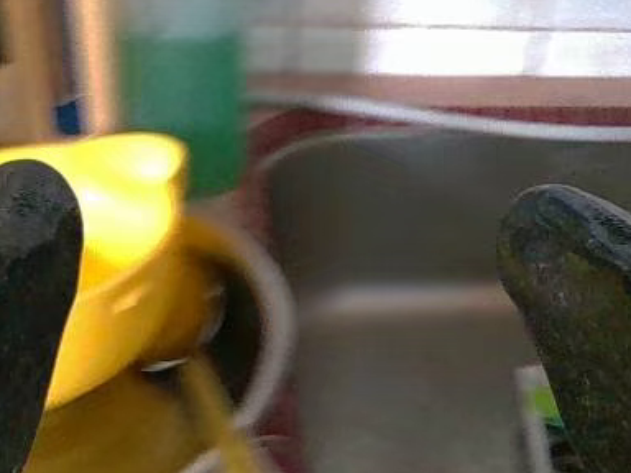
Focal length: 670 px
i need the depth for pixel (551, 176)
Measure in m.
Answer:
Depth: 0.473 m.
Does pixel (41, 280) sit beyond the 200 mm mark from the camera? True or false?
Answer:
False
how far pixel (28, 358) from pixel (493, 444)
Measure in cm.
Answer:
Around 39.6 cm.
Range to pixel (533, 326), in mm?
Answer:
About 101 mm from the camera.
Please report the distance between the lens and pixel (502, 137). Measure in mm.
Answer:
It's about 452 mm away.
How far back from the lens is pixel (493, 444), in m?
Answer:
The camera is 0.430 m from pixel (493, 444).
